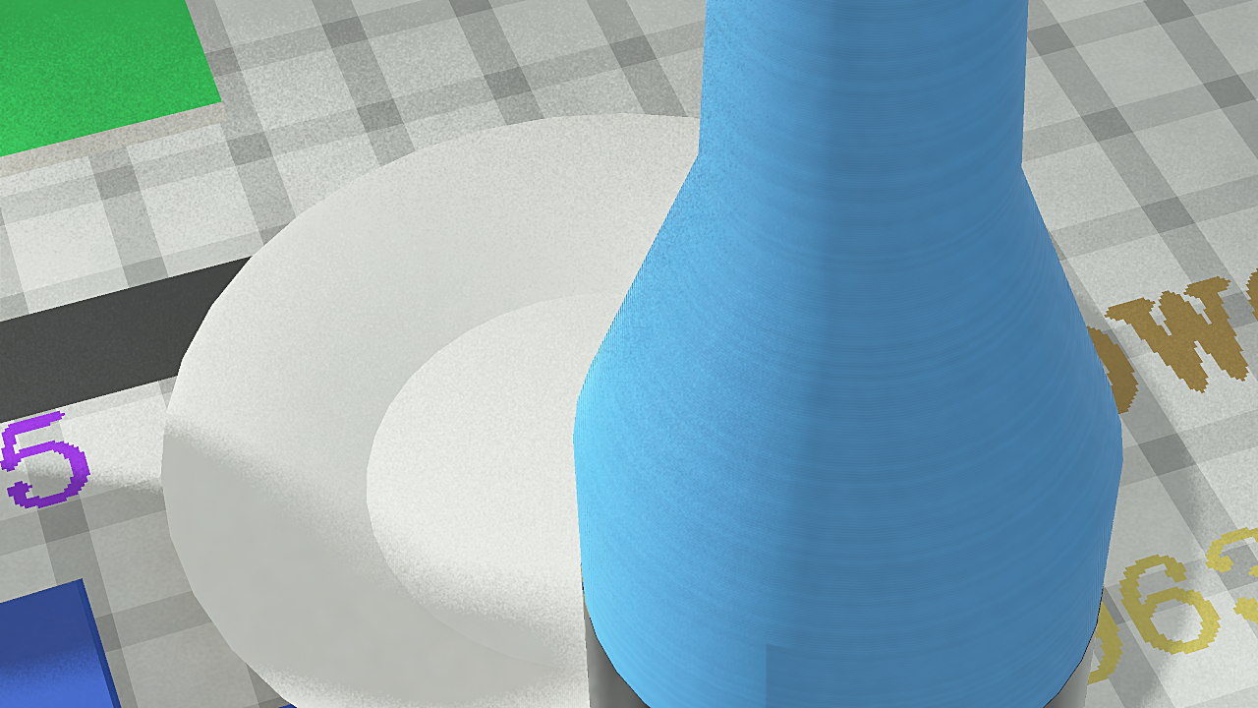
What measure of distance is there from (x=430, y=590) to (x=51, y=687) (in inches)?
2.68

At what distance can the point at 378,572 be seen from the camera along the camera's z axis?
461mm

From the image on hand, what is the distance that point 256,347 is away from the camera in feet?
1.585

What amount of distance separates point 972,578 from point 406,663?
17.5 centimetres

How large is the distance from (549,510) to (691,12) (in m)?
0.133

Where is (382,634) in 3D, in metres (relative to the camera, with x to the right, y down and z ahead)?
(-0.039, 0.045, 0.447)

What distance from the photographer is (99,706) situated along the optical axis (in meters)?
0.418

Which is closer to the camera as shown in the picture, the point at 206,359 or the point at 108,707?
the point at 108,707

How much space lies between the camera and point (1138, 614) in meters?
0.458

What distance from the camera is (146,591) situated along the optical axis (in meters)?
0.467

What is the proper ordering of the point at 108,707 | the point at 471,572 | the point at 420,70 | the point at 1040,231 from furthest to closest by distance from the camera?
the point at 420,70 > the point at 471,572 > the point at 108,707 > the point at 1040,231

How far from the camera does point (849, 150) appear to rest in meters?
0.253

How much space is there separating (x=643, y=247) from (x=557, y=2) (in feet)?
0.261

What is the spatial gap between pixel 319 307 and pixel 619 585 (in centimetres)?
20.3

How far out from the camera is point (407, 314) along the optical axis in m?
0.496

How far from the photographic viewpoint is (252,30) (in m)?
0.561

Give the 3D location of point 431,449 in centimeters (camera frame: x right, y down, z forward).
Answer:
(-3.4, 1.6, 48.0)

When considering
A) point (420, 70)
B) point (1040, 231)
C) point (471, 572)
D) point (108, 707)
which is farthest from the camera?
point (420, 70)

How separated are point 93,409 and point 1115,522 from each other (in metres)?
0.179

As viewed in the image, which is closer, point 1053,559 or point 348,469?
point 1053,559

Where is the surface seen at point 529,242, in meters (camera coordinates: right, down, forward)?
(-0.018, -0.020, 0.506)

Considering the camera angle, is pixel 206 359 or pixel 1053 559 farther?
pixel 206 359

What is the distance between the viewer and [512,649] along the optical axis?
1.482 ft
